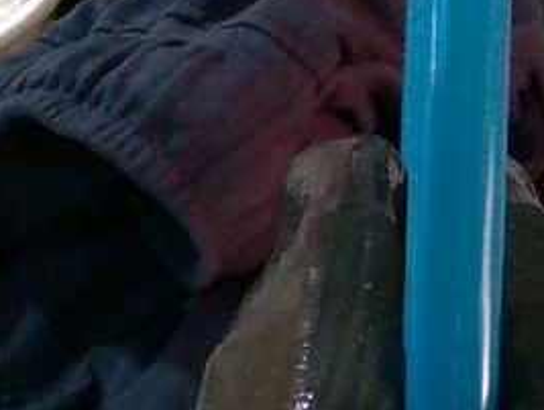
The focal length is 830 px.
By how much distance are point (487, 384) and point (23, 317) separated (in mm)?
146

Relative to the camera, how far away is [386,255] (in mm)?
71

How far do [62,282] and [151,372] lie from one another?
3.9cm

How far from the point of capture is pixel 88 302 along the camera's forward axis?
19.1 cm

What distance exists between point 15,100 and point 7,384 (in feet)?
0.21

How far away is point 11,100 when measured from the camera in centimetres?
19.8

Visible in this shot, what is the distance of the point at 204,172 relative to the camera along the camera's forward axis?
17.7 centimetres

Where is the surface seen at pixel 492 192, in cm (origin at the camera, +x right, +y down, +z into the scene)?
(1.7, -0.1, 6.3)

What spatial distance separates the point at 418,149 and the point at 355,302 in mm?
13

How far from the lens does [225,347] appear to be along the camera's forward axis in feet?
0.22

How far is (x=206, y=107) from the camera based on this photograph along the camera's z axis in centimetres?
17.8

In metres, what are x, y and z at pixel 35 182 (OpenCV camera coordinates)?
(-0.056, -0.006, 0.204)

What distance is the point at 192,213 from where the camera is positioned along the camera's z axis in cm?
17.5

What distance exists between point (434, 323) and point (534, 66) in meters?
0.20

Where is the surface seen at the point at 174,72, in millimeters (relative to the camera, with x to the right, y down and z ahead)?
(-21, -29, 182)

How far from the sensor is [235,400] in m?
0.06

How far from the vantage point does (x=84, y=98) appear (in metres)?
0.19

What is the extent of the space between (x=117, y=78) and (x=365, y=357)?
0.457ft
